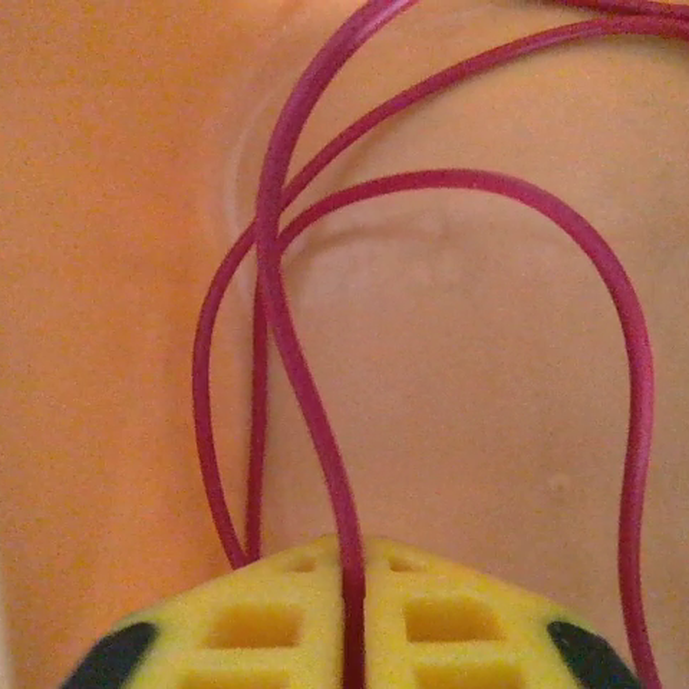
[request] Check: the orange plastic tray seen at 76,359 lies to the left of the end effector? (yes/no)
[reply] yes
